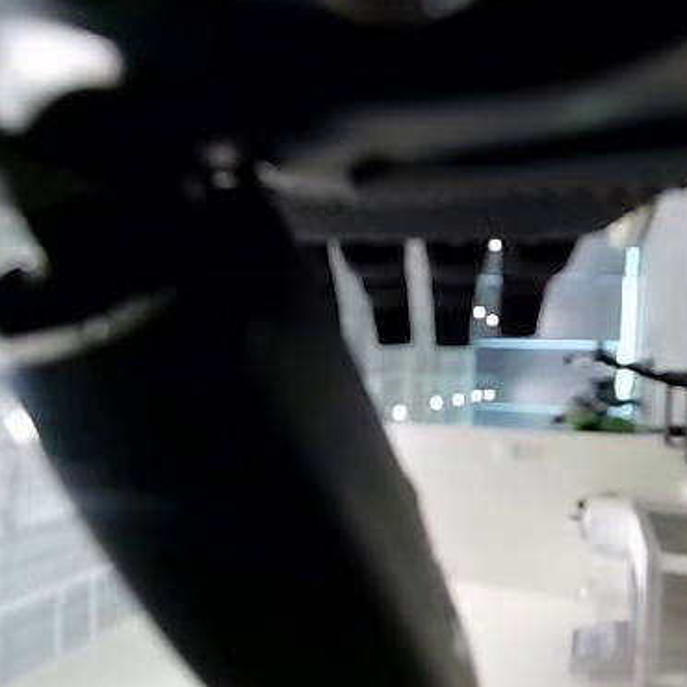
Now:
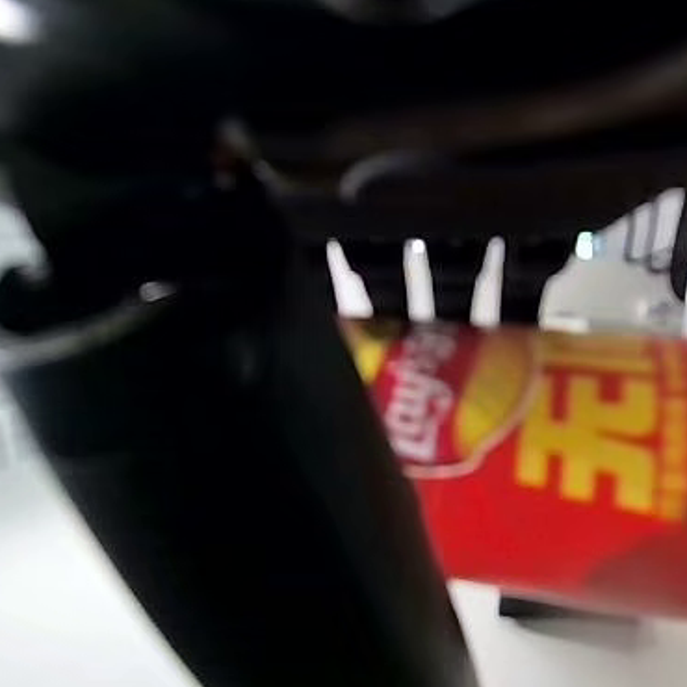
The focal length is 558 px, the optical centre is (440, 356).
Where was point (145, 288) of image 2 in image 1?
on the gripper
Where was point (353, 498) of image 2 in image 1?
on the gripper
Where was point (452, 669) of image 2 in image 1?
on the gripper
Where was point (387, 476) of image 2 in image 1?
on the gripper
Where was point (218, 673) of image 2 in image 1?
on the gripper
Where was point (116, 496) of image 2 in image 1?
on the gripper
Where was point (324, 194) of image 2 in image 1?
on the gripper
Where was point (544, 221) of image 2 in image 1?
on the gripper
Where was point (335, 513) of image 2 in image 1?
on the gripper
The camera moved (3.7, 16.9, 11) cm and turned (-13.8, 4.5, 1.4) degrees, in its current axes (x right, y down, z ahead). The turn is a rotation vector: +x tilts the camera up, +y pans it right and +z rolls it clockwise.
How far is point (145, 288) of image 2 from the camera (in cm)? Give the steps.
Match in image 1: it moves with the camera, so can't triangulate
Estimated depth ≈ 5.2 cm
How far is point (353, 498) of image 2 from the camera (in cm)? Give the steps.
Match in image 1: it moves with the camera, so can't triangulate
Estimated depth ≈ 6.4 cm
